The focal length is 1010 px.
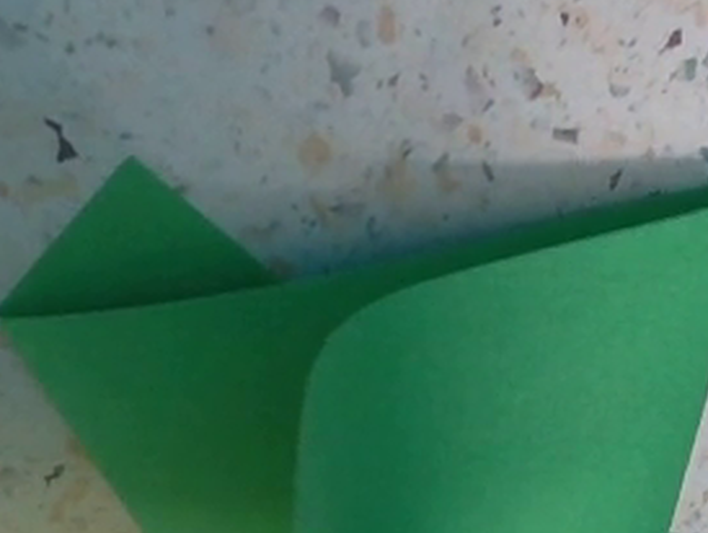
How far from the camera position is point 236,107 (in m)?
0.080

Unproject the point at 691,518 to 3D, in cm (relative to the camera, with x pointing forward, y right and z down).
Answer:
(14.1, 4.9, 3.6)

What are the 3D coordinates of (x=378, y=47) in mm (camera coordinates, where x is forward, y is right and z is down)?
(84, 2, -17)

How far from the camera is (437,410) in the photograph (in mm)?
97

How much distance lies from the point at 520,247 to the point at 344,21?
29 millimetres

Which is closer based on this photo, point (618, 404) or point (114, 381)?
point (114, 381)

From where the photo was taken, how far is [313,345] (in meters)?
0.088

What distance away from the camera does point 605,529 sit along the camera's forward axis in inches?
4.81

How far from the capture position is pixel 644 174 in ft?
0.345

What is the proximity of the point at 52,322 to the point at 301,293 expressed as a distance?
0.068 ft

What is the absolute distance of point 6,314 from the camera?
7.8 centimetres

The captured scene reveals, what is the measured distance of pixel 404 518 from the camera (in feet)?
0.328

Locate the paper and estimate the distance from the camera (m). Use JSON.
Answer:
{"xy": [499, 435], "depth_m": 0.104}

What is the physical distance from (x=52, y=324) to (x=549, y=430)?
0.055m

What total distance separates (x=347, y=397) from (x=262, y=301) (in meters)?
0.012

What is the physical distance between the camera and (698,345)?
11.7 centimetres

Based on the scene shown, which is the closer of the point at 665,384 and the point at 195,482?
the point at 195,482
